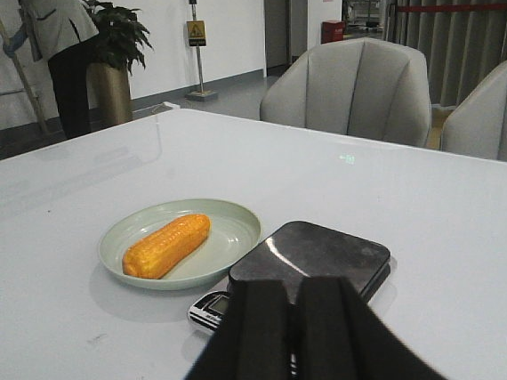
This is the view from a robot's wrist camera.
### Which way should the camera turn, left or right, for the corn to leave the frame before whatever is at the centre of the current view does?
right

### Which thirds line would the corn have to cross the centre of the frame to reach: left or right?
right

